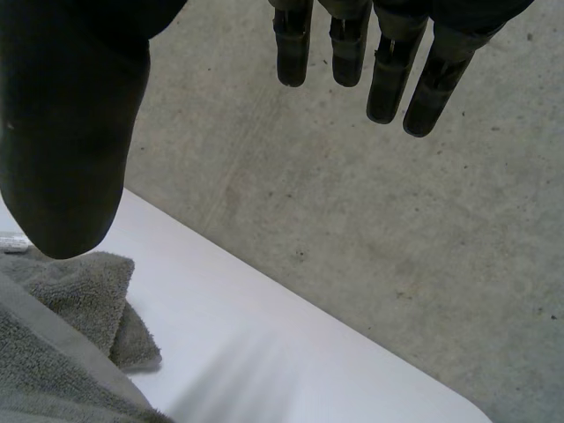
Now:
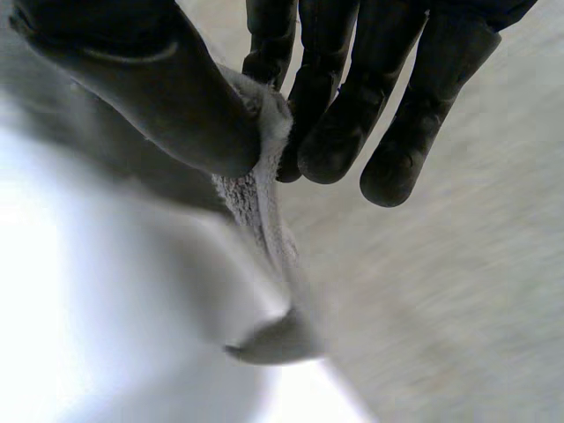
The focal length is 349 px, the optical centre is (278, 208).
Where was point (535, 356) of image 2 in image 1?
[472, 243]
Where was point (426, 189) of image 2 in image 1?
[361, 145]
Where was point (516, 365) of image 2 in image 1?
[462, 254]
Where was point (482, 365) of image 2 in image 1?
[440, 263]
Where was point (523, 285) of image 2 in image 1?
[451, 195]
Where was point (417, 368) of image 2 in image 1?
[396, 285]
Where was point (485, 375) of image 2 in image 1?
[444, 270]
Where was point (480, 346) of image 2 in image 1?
[435, 250]
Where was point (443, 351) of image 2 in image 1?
[411, 264]
